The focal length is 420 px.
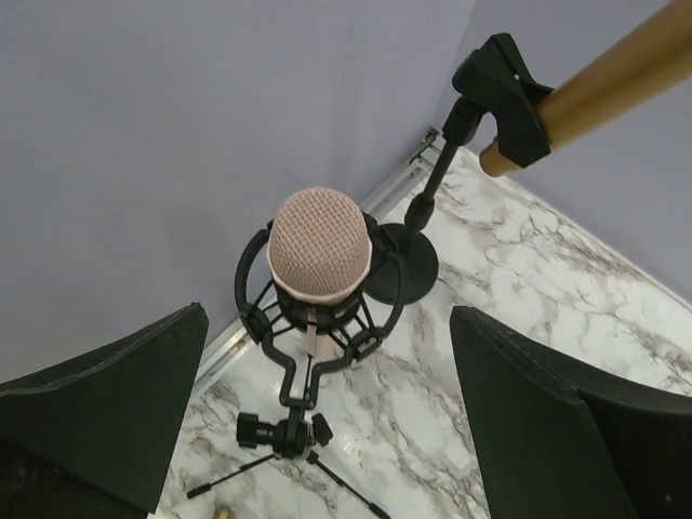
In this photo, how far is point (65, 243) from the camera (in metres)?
0.232

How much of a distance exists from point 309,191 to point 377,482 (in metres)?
0.364

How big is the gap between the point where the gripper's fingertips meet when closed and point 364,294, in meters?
0.378

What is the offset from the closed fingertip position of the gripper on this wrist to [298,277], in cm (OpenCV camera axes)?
(-1.5, -1.3, 3.5)

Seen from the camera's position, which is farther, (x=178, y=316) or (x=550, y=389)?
(x=178, y=316)

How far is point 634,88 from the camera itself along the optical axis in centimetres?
20.6

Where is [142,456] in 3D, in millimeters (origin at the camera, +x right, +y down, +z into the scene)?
(-50, 46, 101)

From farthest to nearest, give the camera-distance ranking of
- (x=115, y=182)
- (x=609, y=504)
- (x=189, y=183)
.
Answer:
(x=189, y=183), (x=115, y=182), (x=609, y=504)

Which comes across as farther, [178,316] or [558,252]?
[558,252]

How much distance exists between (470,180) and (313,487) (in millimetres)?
449

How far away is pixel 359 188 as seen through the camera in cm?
56.7

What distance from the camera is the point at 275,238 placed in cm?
18.4

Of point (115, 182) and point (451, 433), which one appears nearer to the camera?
point (115, 182)

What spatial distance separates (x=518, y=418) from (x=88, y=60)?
211 mm

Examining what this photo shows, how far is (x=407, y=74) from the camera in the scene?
1.511 feet

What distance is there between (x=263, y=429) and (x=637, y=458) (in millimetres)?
177

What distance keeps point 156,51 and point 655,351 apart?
2.026ft

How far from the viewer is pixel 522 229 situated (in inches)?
23.04

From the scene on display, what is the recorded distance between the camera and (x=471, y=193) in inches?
23.76

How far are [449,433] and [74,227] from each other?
1.340ft

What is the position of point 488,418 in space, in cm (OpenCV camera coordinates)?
(3.7, 4.1, 11.3)

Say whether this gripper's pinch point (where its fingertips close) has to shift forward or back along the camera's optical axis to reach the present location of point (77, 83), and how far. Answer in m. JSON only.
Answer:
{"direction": "forward", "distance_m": 0.033}

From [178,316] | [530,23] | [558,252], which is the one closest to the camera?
[178,316]

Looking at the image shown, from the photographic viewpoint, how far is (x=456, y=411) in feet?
1.564

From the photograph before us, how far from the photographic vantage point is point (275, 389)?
0.469 metres

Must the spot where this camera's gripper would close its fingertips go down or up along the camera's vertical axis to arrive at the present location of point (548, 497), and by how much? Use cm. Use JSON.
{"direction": "down", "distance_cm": 2.6}

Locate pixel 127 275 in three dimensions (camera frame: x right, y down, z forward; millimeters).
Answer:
(-154, 7, 293)
